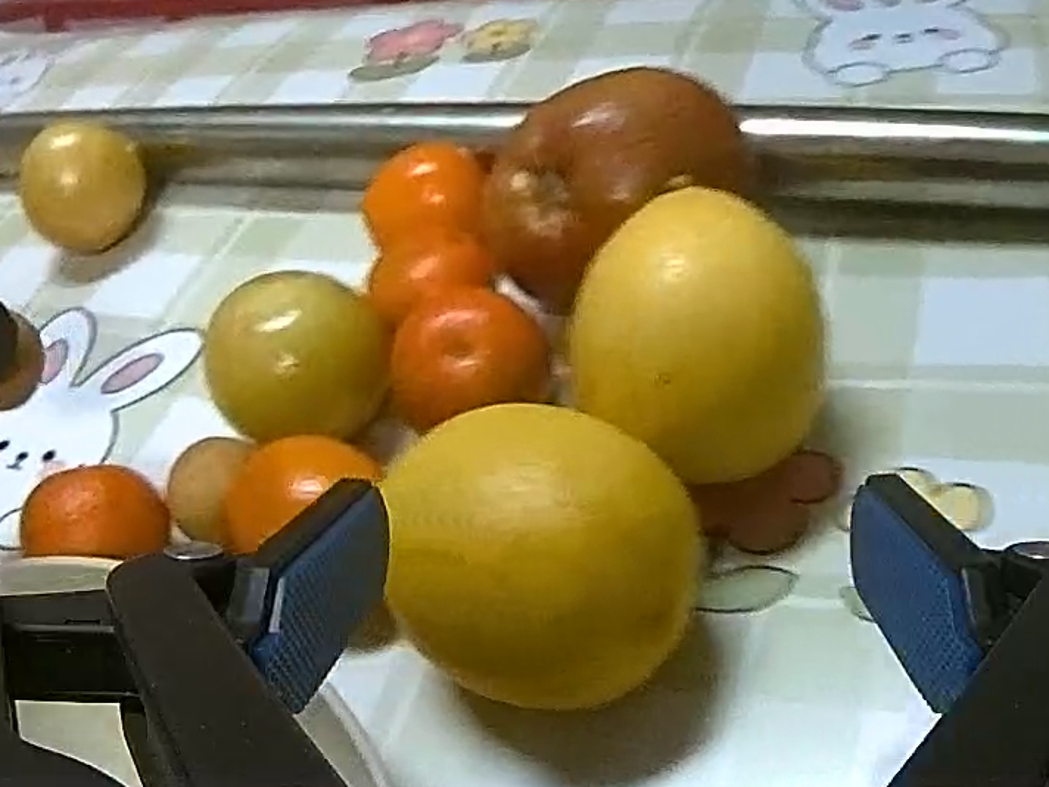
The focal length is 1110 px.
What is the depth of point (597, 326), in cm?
22.3
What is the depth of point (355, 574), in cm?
12.3
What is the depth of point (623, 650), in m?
0.182
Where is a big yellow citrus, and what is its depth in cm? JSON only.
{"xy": [541, 551], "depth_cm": 18.0}
